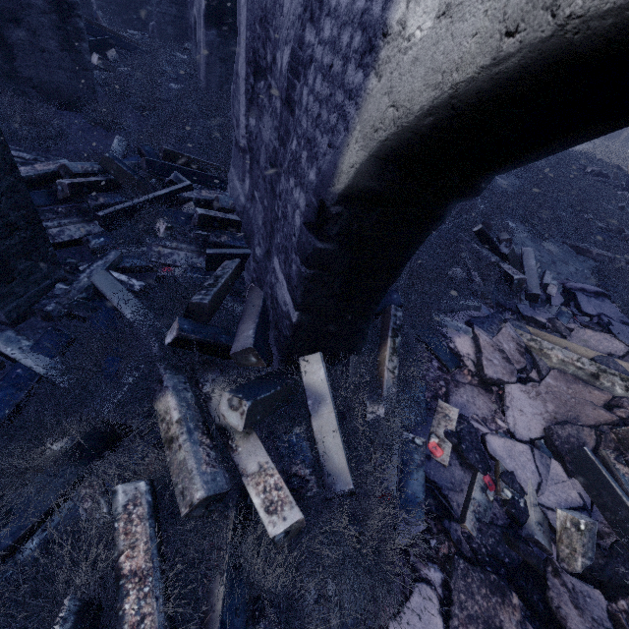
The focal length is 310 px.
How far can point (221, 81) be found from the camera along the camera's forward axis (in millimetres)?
7316

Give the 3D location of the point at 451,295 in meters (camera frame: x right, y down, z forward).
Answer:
(1.85, -0.26, 4.25)

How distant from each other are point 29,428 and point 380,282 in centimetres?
265

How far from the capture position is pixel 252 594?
193cm

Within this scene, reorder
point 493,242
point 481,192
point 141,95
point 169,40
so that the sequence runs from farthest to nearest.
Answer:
point 169,40 > point 141,95 > point 493,242 > point 481,192

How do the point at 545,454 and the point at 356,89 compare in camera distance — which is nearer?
the point at 356,89

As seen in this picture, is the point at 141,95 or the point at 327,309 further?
the point at 141,95

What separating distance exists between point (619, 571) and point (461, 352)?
220 centimetres

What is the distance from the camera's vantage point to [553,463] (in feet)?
10.4

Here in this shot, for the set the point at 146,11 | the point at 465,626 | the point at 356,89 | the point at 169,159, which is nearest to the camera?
the point at 356,89

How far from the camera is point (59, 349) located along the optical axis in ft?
7.97

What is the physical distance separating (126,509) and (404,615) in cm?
194

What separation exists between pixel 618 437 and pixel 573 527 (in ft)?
3.94

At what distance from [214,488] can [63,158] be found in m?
5.20

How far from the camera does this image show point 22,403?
7.64 feet

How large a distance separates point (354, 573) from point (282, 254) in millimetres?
2281

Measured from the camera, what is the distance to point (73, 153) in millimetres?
4535

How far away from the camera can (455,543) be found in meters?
2.49

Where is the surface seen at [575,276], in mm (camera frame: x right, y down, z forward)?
(5445, -790, 6562)

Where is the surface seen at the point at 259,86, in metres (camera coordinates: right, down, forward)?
(-0.53, -2.20, 3.05)

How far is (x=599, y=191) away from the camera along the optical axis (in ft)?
36.3

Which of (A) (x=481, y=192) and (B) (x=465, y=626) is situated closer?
(A) (x=481, y=192)

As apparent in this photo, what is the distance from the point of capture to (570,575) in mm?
2586
